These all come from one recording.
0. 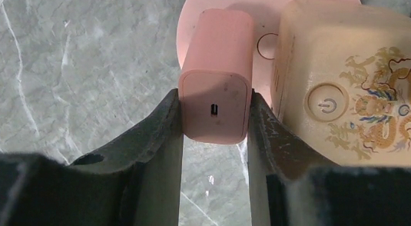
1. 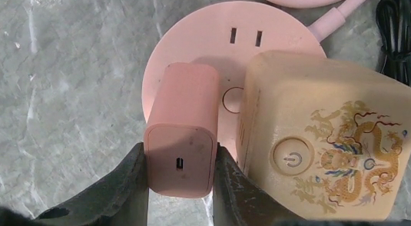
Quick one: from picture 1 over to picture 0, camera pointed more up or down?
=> down
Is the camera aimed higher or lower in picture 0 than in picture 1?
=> lower
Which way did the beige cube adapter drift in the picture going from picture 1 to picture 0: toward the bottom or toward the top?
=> toward the top
